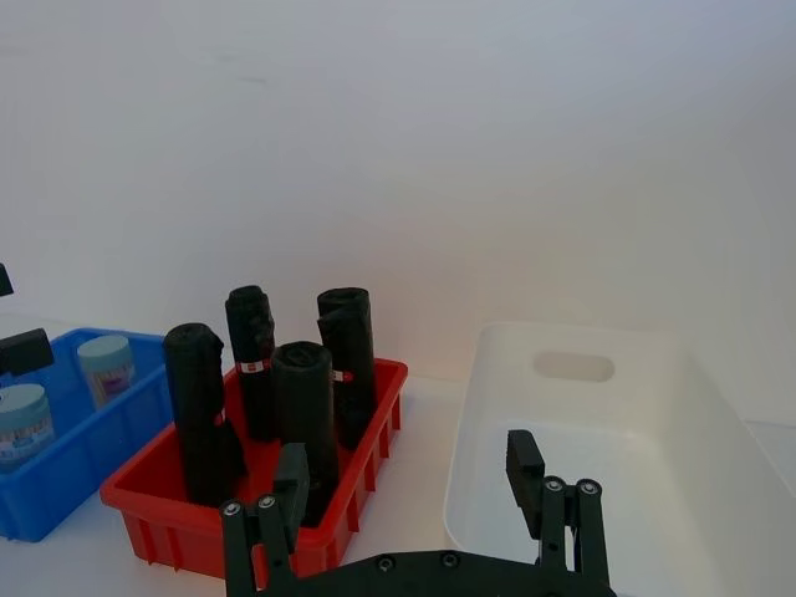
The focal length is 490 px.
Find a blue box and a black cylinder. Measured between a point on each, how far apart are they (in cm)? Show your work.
Blue box: pixel (95, 440), depth ≈ 43.3 cm
Black cylinder: pixel (300, 363), depth ≈ 33.4 cm
Difference across the image ≈ 22.0 cm
Depth difference = 43.3 - 33.4 = 9.9 cm
Straight-line distance = √(difference across the image² + depth difference²) = √(22.0² + 9.9²) = 24.1 cm
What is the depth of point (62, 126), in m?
0.638
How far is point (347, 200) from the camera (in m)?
0.568
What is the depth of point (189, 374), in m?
0.363
